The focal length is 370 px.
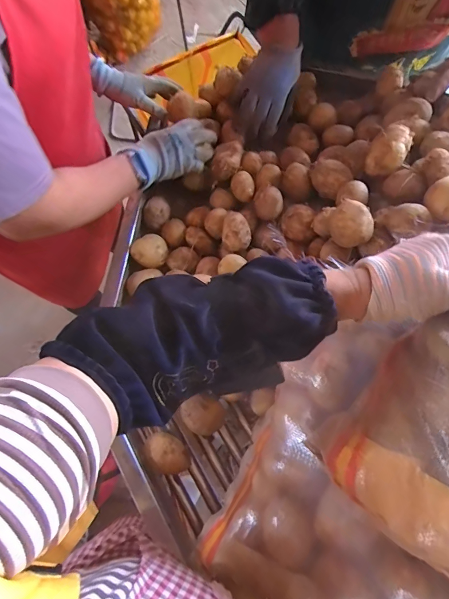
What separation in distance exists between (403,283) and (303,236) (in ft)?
1.112

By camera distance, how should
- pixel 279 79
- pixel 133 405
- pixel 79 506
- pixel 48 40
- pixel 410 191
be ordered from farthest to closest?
1. pixel 279 79
2. pixel 410 191
3. pixel 48 40
4. pixel 133 405
5. pixel 79 506

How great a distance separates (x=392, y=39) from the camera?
702mm

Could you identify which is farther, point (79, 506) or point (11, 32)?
point (11, 32)

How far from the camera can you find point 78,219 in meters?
0.509

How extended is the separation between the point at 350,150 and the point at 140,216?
38.7cm

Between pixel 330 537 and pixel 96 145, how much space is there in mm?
616

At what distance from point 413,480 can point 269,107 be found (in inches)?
25.78

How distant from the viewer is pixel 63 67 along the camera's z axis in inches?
17.51

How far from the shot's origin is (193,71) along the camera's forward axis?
1.447 meters

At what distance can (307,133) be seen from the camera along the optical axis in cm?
72.8

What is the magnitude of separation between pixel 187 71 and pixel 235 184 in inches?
38.63

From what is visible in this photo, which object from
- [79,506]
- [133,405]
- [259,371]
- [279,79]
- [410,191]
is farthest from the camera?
[279,79]

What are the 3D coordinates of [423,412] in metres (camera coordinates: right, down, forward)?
(0.156, 0.088, 0.288)

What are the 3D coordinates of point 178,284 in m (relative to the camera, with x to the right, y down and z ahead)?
(-0.038, -0.013, 0.304)

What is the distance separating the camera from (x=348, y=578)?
35.4cm

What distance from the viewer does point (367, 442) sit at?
11.94 inches

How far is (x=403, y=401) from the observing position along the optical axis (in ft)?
1.001

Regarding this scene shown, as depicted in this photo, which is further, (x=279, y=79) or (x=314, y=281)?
(x=279, y=79)

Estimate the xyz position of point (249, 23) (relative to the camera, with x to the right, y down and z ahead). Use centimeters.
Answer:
(4.5, -49.8, 66.5)

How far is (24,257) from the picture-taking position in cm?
80.4

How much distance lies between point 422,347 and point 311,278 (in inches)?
4.64

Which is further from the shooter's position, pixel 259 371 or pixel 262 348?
pixel 259 371
